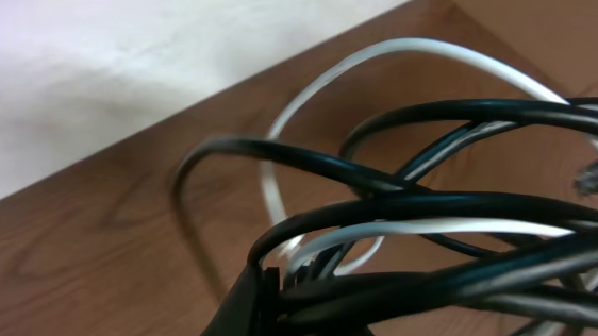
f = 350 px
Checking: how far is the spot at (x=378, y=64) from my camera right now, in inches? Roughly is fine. It's about 27 in away.
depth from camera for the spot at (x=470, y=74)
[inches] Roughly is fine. About 29 in.
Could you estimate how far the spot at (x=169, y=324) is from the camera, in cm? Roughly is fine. Looks like 41 cm.
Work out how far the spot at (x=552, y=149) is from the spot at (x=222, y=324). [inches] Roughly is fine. I get 31 in.
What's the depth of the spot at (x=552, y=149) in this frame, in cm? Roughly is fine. I'd estimate 68 cm.
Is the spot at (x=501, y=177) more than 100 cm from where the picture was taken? no
